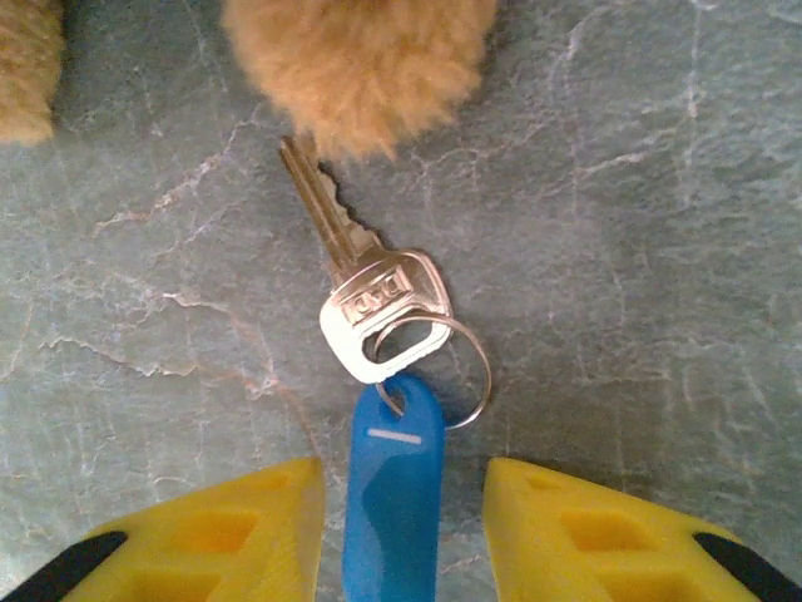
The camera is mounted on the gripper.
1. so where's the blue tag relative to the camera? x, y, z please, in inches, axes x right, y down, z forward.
(-0.1, 1.2, 3.7)
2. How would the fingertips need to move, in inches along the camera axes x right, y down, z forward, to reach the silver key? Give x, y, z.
(-0.2, -1.5, 0.0)
